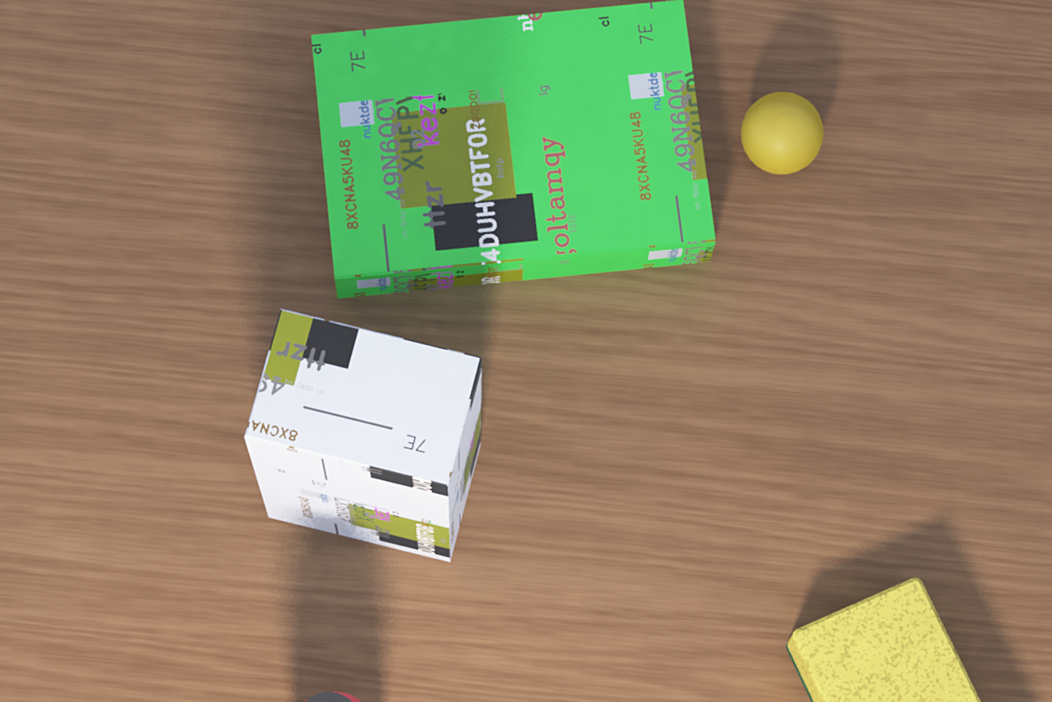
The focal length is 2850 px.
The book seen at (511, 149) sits 1.47 m from the camera.
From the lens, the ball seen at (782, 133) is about 1.46 m away.
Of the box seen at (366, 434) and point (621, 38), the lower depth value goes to the box seen at (366, 434).
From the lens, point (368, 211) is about 1.45 m away.
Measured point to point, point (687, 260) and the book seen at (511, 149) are 0.11 m apart.
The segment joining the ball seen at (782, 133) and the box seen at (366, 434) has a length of 0.31 m.
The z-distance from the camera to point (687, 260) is 1.48 m.
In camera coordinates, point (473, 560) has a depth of 1.44 m.
